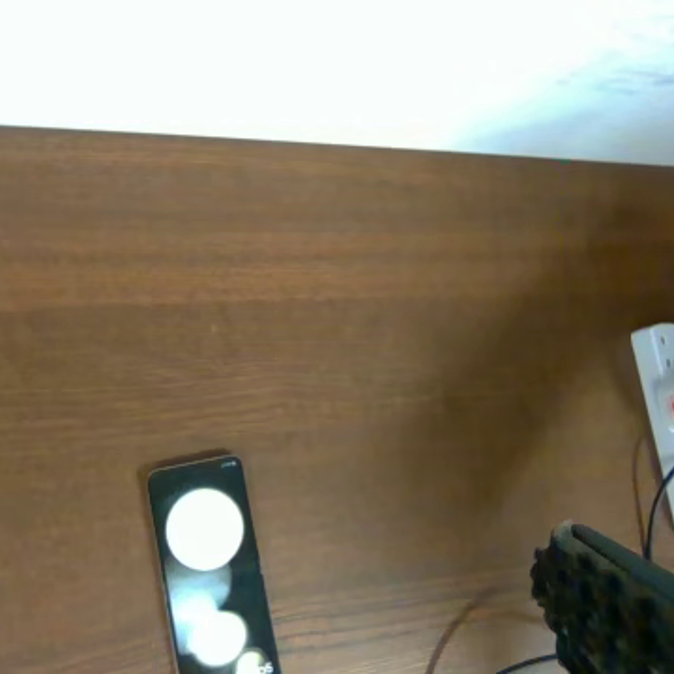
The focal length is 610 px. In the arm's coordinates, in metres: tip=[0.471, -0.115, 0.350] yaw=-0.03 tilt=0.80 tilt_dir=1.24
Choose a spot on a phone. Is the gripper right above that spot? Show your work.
Phone: pixel (216, 596)
Where the gripper would land: (118, 529)
Offset right in the picture ≈ 0.070 m
Offset up in the picture ≈ -0.045 m
Picture right, in the arm's axes = (cos(yaw), sin(yaw)) = (cos(-0.03), sin(-0.03)) = (1.000, -0.030)
Picture up, in the arm's axes = (-sin(yaw), cos(yaw)) = (0.030, 1.000)
Move = offset right * picture right + offset up * picture up = 0.070 * (1.000, -0.030) + (-0.045) * (0.030, 1.000) = (0.069, -0.047) m
Target = tip + move = (0.471, -0.115) + (0.069, -0.047) = (0.540, -0.162) m
Distance to move = sqrt(0.069^2 + (-0.047)^2) = 0.083 m
Lined up (within 0.02 m)? 0.083 >= 0.02, so no
